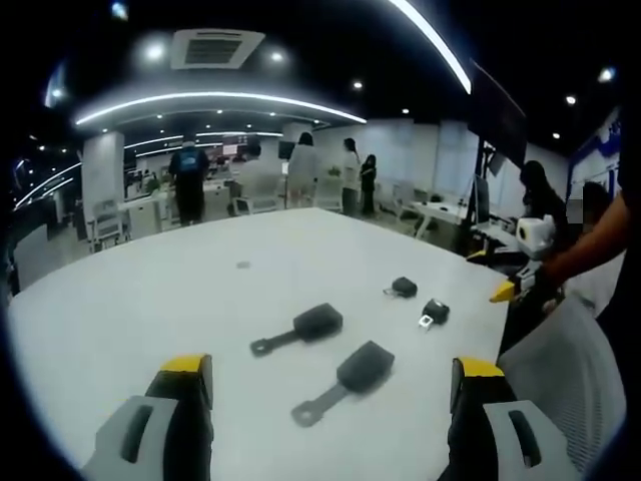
Where along the depth axis is the spot at pixel (324, 314), counting from the camera?
=> about 34.1cm
What distance separates the spot at pixel (211, 106) from the camera?
=> about 309.6cm
Who is nearer to the camera, the spot at pixel (345, 111) or the spot at pixel (259, 303)?
=> the spot at pixel (259, 303)
